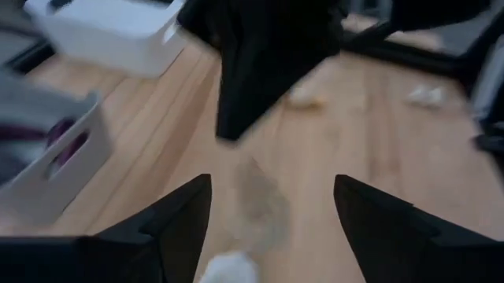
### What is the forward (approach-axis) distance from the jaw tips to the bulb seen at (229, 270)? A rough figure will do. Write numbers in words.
Seven centimetres

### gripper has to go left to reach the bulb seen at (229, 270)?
Yes

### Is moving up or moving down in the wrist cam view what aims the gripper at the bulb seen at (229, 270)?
Down

